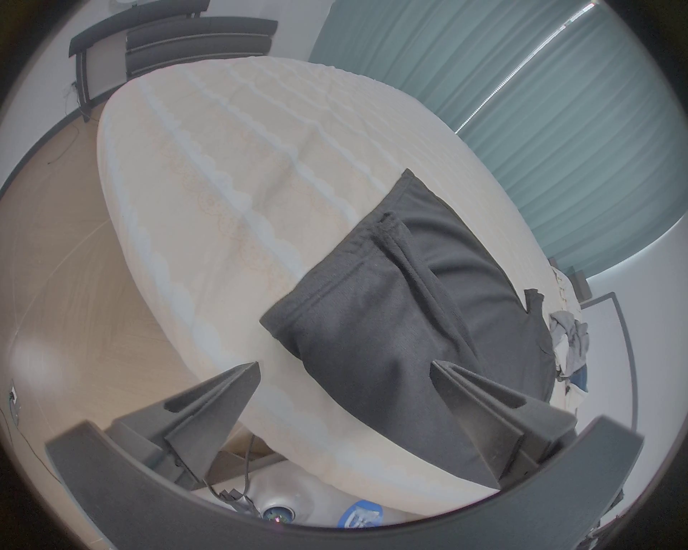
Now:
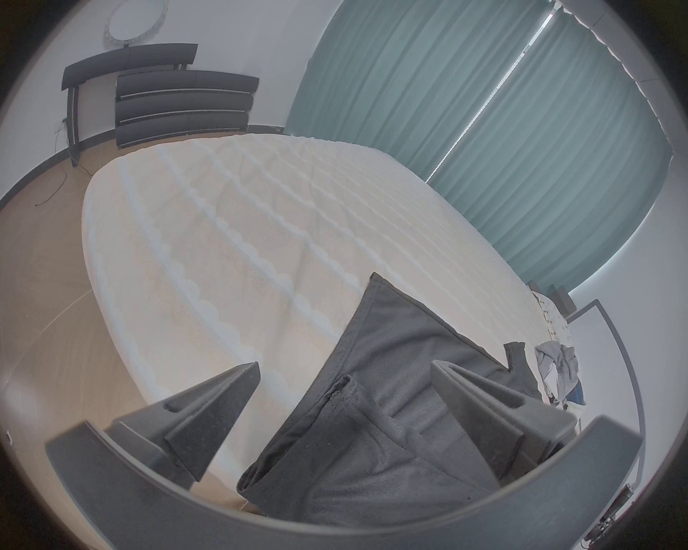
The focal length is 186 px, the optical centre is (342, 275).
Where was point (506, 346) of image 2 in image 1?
[527, 291]
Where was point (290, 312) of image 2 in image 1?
[292, 173]
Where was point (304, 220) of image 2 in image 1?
[317, 116]
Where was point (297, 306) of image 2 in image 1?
[299, 170]
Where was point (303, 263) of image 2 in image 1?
[312, 142]
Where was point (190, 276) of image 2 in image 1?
[195, 139]
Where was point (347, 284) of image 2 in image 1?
[356, 168]
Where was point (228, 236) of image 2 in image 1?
[238, 116]
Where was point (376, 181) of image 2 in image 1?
[399, 111]
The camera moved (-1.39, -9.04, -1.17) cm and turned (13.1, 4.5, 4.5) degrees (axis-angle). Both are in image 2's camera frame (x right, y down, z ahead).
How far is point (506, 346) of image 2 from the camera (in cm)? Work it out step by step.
Match in image 1: (527, 291)
Lens distortion: too large to triangulate
Estimated depth: about 34.6 cm
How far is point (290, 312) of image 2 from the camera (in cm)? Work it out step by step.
Match in image 1: (292, 173)
Lens distortion: too large to triangulate
Estimated depth: about 18.2 cm
